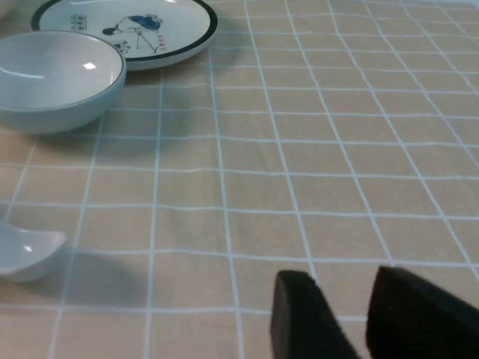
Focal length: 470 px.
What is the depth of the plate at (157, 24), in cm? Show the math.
Actual size ≈ 18.5 cm
Edges: (32, 28), (216, 28)
Size in pixels = 216 − 32 = 184 px
Distance = focal length × actual size ÷ size in pixels = 470 × 18.5 ÷ 184 = 47.3 cm
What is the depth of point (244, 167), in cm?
35.4
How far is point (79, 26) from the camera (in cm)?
51.3
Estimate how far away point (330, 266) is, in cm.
28.7
